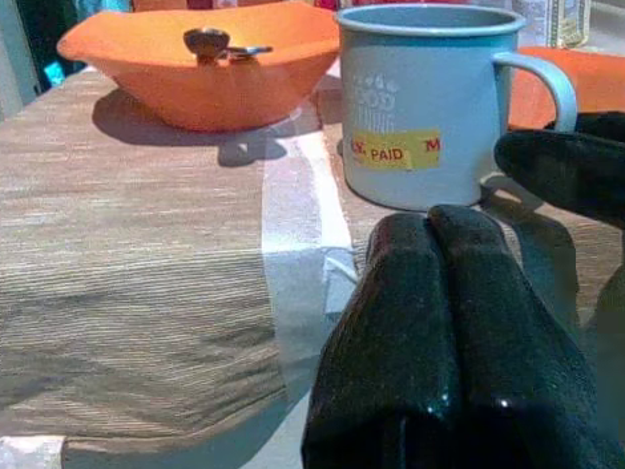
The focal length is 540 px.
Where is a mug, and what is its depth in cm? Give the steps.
Location: (424, 65)
Edges: (343, 110), (575, 99)
Apparent size = sqrt((575 - 343)^2 + (110 - 99)^2) = 232 px
Physical size ≈ 9.7 cm
Depth = focal length * physical size / apparent size = 540 * 9.7 / 232 = 22.6 cm
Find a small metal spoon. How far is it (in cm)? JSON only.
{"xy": [208, 44], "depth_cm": 26.6}
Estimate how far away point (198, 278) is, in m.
0.209
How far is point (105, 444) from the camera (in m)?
0.232
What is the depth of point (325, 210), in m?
0.241
